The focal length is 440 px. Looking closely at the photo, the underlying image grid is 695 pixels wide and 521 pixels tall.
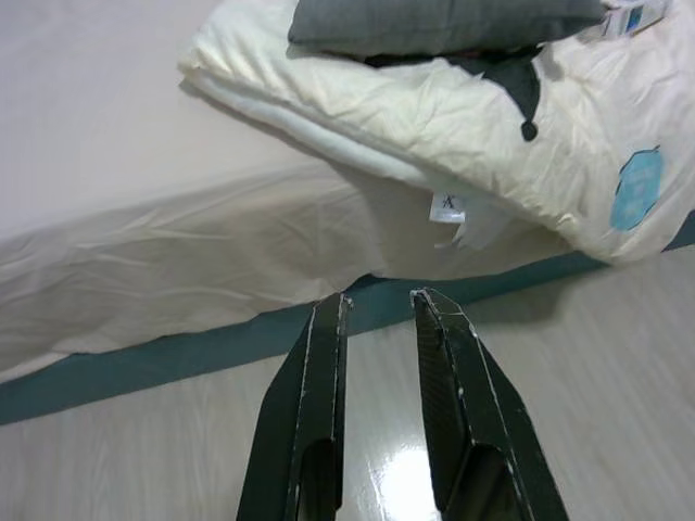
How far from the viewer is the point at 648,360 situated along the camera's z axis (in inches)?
32.88

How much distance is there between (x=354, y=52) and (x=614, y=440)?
2.481ft

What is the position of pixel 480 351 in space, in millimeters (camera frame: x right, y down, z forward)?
(23, 17, 81)

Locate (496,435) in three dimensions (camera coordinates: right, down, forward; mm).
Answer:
(22, 27, 67)

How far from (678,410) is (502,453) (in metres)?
0.944

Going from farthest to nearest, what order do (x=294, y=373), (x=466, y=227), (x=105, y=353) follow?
(x=105, y=353) > (x=466, y=227) > (x=294, y=373)

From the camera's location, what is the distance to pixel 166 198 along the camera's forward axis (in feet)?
1.527

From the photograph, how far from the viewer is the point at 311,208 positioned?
50.3cm

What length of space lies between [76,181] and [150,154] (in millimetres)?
84

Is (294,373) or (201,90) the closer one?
(294,373)

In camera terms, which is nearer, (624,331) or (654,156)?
(654,156)

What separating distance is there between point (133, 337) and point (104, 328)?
0.041m

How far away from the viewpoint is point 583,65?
1.689 ft

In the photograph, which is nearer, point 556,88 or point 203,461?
point 556,88

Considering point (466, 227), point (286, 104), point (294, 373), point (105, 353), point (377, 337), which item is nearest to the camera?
point (294, 373)

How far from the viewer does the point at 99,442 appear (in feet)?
2.543

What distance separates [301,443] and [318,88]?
427 mm

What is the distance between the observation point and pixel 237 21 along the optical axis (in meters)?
0.489

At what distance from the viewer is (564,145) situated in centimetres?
47.7

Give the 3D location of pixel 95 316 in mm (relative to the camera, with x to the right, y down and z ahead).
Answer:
(-334, 75, 576)

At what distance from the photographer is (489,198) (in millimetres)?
475

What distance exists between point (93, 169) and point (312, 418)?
518 millimetres

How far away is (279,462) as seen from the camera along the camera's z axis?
0.212 ft
